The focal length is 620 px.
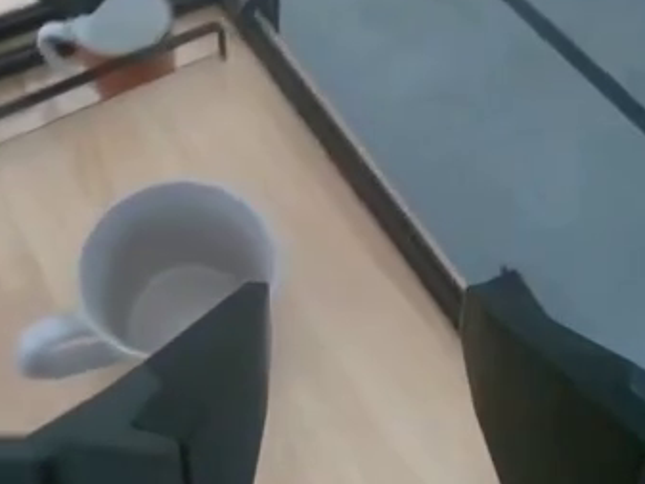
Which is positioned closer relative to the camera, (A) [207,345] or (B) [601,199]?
(A) [207,345]

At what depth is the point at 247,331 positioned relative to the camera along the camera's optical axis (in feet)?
0.31

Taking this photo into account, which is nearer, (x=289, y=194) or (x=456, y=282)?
(x=289, y=194)

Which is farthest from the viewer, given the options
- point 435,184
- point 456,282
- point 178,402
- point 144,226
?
point 435,184

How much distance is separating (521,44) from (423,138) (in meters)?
0.58

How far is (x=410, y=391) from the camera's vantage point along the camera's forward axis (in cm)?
38.1

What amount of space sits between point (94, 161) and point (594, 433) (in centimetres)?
42.6

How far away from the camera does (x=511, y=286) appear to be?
0.99 m

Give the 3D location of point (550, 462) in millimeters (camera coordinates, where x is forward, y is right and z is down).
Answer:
(77, 28, 27)

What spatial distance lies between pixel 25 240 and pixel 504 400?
39.0cm

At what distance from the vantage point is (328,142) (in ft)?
2.12

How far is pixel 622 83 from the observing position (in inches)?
83.26

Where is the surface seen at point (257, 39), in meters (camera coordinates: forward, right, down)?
(0.709, -0.076, -0.235)

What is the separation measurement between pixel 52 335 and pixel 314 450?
16.0cm

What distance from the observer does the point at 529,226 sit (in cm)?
179.4

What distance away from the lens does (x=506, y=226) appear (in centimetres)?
178.7

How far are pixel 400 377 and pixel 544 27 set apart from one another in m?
2.15

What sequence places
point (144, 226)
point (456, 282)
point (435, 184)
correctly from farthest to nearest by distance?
point (435, 184) > point (456, 282) > point (144, 226)

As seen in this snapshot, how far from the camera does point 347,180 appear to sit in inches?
24.64

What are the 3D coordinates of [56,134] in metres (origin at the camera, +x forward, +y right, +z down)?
(0.446, -0.196, -0.079)

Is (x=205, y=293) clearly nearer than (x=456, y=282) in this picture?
Yes

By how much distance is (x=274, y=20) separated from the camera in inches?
29.20

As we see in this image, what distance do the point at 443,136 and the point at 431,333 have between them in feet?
5.26
